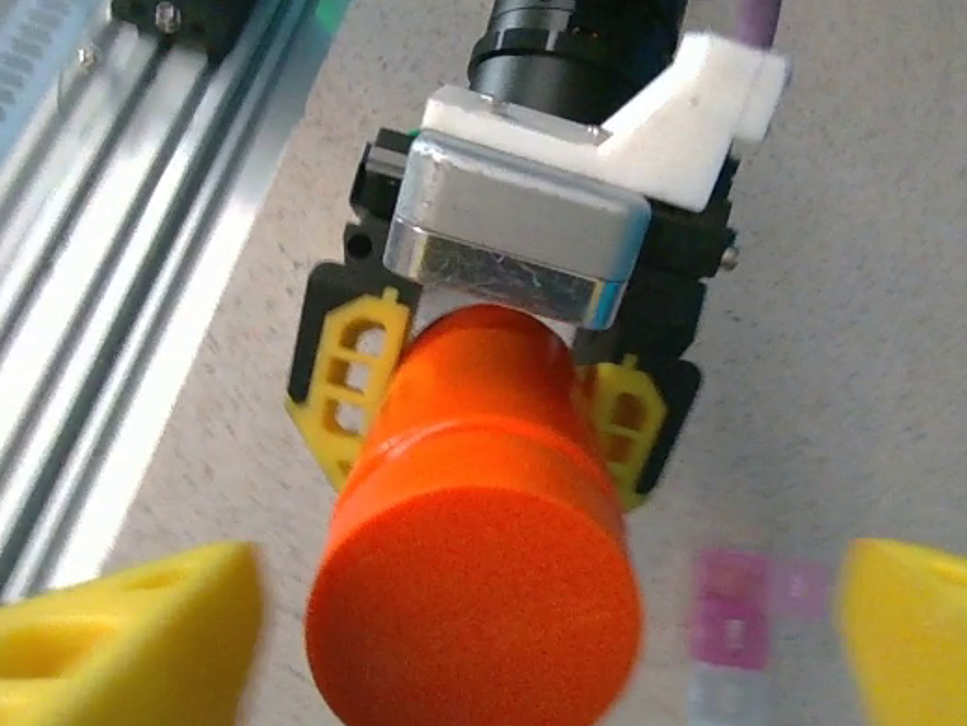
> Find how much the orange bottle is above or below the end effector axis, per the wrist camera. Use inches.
down: 0.5
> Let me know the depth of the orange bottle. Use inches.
4.1
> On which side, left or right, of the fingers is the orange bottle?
left
